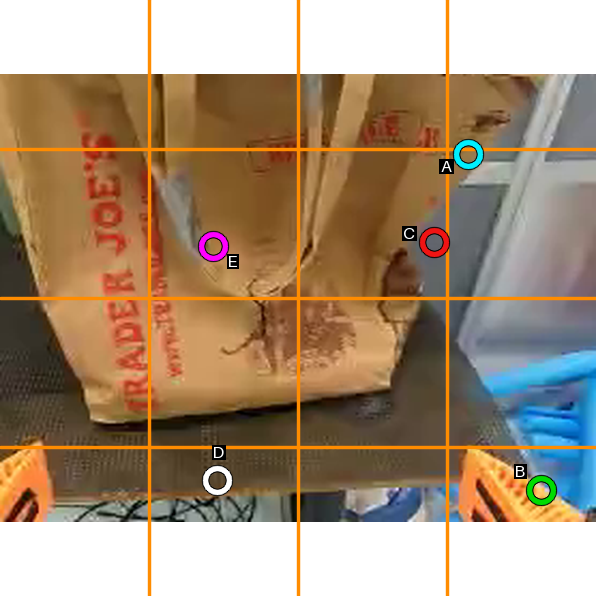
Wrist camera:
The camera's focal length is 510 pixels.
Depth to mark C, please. Approximately 103.4cm
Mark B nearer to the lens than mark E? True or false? True
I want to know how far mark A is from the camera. Approximately 38.3cm
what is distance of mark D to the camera Approximately 40.2cm
